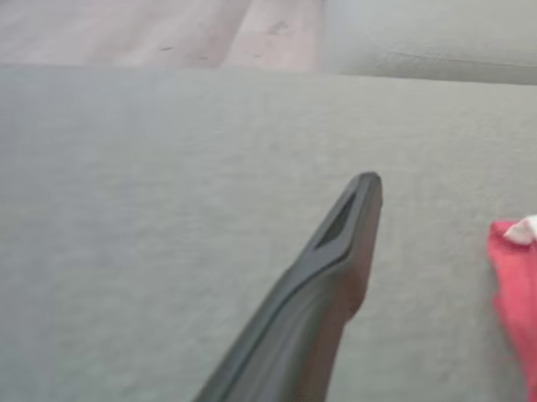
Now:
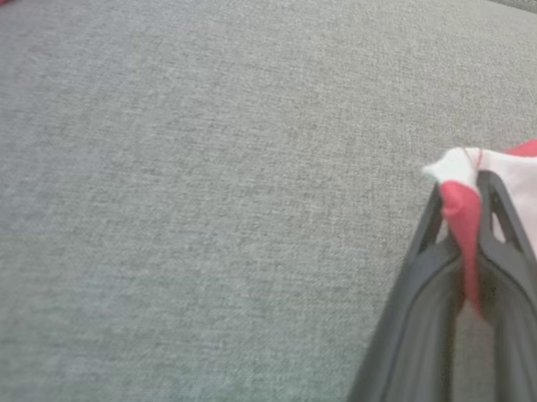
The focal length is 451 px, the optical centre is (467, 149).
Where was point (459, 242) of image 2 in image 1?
moved
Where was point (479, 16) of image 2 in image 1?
[399, 107]
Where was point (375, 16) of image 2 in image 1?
[286, 135]
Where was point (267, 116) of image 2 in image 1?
[158, 289]
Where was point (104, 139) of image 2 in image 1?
out of view
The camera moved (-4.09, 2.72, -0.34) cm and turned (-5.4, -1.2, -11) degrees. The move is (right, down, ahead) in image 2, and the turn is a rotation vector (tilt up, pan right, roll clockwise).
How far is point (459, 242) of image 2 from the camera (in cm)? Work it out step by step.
Same point in image 1: it moved, so can't triangulate
Estimated depth ≈ 8.4 cm
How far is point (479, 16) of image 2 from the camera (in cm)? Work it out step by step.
Same point in image 1: (399, 107)
Lens distortion: small
Without the rotation = (399, 107) rotated by (5.4, 1.2, 11) degrees = (421, 53)
Parallax in x = 421 − 479 = -58 px
Pixels from centre = 421 − 467 = -46 px
Depth = (focal length × move right − pixels from centre × move ahead) ÷ parallax = (451 × (-4.09) − (-46) × (-0.34)) ÷ (-58) = (-1844.59 − 15.64) ÷ (-58) = -1860.23 ÷ (-58) = 32.1 cm
